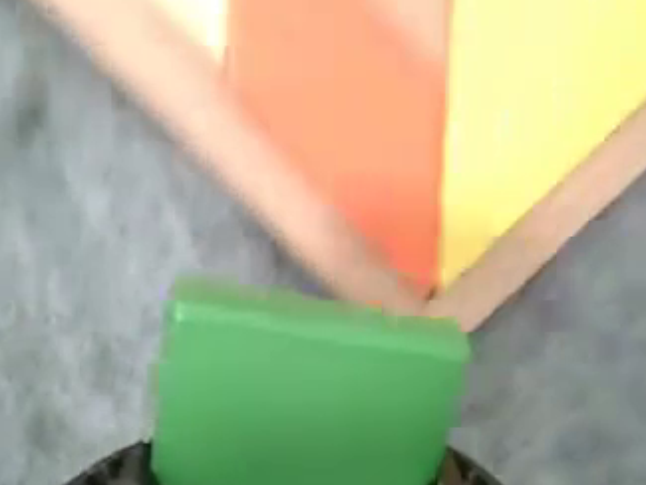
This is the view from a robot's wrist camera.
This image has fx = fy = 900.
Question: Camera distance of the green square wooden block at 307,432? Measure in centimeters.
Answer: 11.5 centimeters

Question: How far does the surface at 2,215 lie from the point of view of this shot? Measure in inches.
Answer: 6.1 inches

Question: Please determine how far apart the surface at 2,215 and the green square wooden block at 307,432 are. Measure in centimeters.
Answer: 7.2 centimeters

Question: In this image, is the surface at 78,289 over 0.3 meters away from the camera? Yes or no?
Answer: No

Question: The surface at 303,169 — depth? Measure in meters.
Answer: 0.152 meters

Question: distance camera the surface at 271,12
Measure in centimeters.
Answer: 14.8 centimeters

